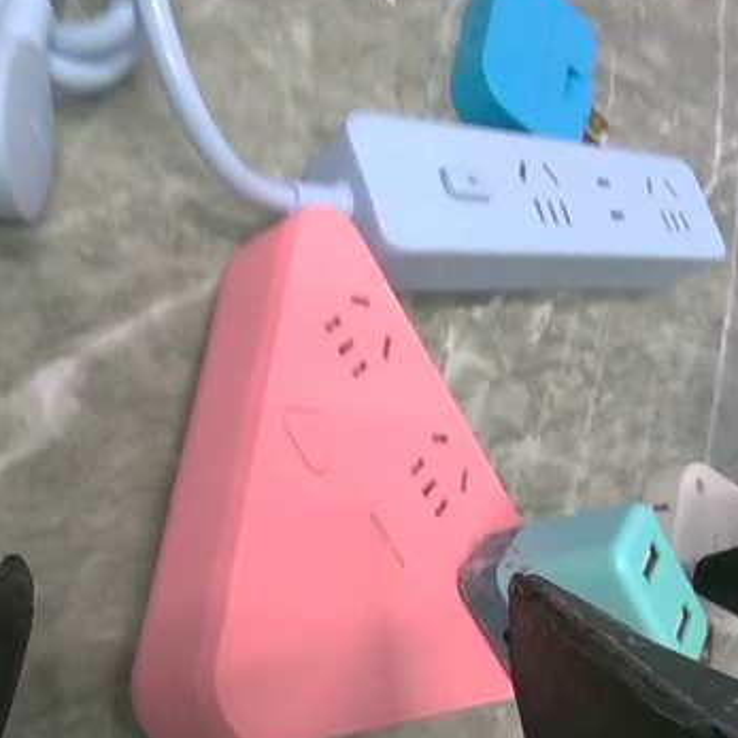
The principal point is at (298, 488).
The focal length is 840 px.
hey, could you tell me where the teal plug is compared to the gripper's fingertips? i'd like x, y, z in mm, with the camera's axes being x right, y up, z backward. (71, -3, -37)
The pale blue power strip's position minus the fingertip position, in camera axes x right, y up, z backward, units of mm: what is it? (80, 109, -110)
